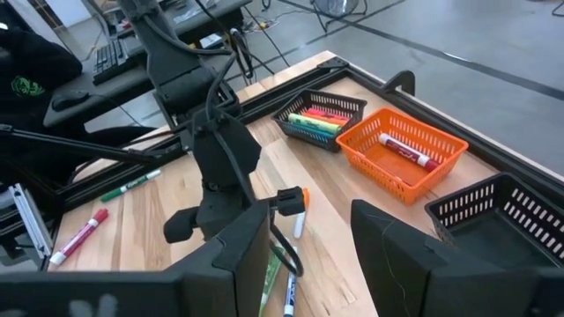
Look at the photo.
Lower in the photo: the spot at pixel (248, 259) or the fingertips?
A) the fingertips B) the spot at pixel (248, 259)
B
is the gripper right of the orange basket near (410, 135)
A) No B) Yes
A
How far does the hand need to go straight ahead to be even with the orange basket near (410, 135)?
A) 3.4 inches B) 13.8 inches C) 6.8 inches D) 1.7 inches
B
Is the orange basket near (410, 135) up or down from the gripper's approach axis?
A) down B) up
A
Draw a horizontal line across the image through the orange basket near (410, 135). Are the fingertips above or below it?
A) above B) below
B
